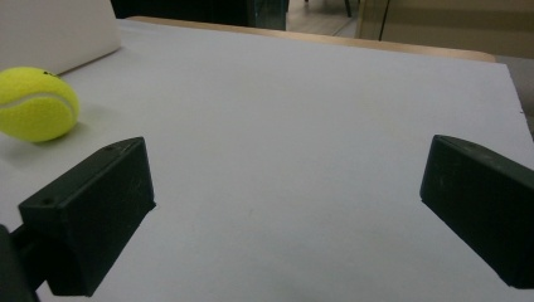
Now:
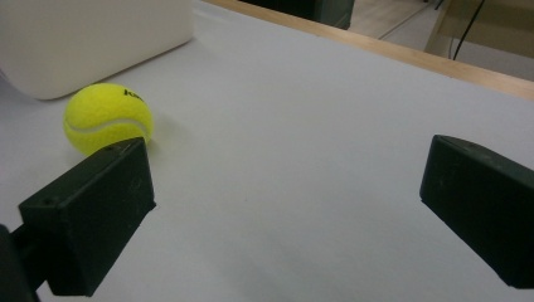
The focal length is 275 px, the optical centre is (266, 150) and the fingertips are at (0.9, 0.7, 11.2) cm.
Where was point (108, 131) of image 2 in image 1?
[30, 104]
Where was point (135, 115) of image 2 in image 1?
[57, 90]
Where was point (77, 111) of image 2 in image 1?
out of view
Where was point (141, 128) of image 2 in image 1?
[65, 103]
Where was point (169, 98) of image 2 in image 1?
[99, 92]
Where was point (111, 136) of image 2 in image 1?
[33, 109]
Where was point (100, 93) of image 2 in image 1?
[17, 72]
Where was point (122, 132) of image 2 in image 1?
[44, 105]
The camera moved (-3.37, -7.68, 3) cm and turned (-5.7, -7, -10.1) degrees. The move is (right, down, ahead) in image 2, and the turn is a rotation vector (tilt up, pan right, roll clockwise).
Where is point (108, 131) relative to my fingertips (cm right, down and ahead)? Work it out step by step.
Match in image 1: (30, 104)
Lens distortion: small
Without the rotation = (30, 104) rotated by (5.7, 7, 10.1) degrees = (90, 45)
Shift in y = 45 − 131 = -86 px
Pixels from centre = 45 − 150 = -105 px
Depth = (focal length × move down − pixels from centre × move ahead) / shift = (275 × (-7.68) − (-105) × 3) / (-86) = (-2112 − (-315)) / (-86) = -1797 / (-86) = 20.9 cm
Right of the camera = (x − centre x) × depth / focal length = (108 − 266) × 20.9 / 275 = -12.0 cm
Down from the camera = (y − centre y) × depth / focal length = (131 − 150) × 20.9 / 275 = -1.4 cm
Offset = (right, down, depth) − fingertips = (-12.0, -1.4, 20.9) − (0.9, 0.7, 11.2) = (-12.9, -2.1, 9.7) cm
Between the fingers? no
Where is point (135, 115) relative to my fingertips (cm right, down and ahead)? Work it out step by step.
Match in image 1: (57, 90)
Lens distortion: small
Without the rotation = (57, 90) rotated by (5.7, 7, 10.1) degrees = (115, 35)
Shift in y = 35 − 115 = -80 px
Pixels from centre = 35 − 150 = -115 px
Depth = (focal length × move down − pixels from centre × move ahead) / shift = (275 × (-7.68) − (-115) × 3) / (-80) = (-2112 − (-345)) / (-80) = -1767 / (-80) = 22.1 cm
Right of the camera ≈ -10.6 cm
Down from the camera ≈ -2.9 cm
Offset = (right, down, depth) − fingertips = (-10.6, -2.9, 22.1) − (0.9, 0.7, 11.2) = (-11.5, -3.6, 10.9) cm
Between the fingers? no
